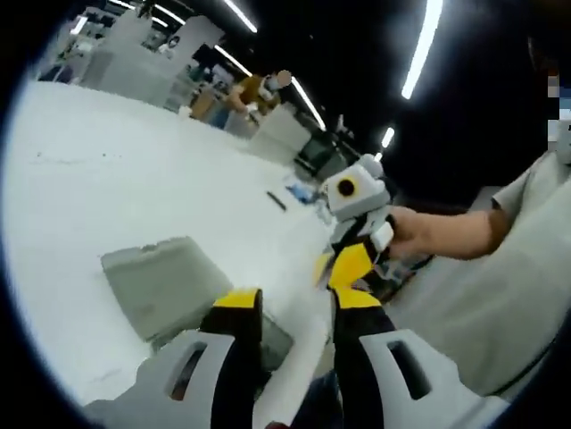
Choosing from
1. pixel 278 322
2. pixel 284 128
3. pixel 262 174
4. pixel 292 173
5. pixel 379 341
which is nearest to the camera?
pixel 379 341

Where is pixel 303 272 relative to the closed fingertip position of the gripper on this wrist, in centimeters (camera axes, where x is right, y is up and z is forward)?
(3.0, -12.3, 36.9)

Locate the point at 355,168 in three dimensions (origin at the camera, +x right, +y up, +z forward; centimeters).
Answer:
(7.8, 5.0, 22.9)

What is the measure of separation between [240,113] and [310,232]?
1170 mm

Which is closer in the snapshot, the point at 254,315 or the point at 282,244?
the point at 254,315

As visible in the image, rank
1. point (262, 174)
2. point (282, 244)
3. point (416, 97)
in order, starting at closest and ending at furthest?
point (282, 244), point (262, 174), point (416, 97)

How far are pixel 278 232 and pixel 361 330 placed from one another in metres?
0.530

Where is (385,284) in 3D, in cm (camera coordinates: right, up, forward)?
(136.5, -113.5, 241.0)

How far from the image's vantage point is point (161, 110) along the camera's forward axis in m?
0.733

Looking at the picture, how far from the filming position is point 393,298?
235.1cm

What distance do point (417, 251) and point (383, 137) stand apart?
4714 millimetres

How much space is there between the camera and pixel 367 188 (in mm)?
223

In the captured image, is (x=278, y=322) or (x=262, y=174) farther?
(x=262, y=174)

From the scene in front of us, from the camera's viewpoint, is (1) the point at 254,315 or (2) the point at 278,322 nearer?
(1) the point at 254,315

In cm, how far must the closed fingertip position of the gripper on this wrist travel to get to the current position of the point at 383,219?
13.2

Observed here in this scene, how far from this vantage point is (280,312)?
32.1cm

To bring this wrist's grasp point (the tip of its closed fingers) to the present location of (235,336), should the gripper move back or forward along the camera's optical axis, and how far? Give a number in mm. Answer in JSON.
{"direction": "back", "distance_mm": 65}

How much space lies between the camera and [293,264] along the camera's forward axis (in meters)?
0.491

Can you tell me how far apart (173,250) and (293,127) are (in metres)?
1.345

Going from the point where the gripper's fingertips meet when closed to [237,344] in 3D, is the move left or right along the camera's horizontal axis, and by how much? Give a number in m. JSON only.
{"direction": "left", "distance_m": 0.019}

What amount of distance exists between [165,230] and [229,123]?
1.322 m

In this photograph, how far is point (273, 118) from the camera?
3.582 feet

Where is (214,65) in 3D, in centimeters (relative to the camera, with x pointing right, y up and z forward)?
(-177.7, 318.5, 309.2)

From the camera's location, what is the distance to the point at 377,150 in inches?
187.19

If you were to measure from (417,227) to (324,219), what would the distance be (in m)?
0.832

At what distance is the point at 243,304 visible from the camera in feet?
0.273

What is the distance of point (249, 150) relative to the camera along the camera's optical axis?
3.762 feet
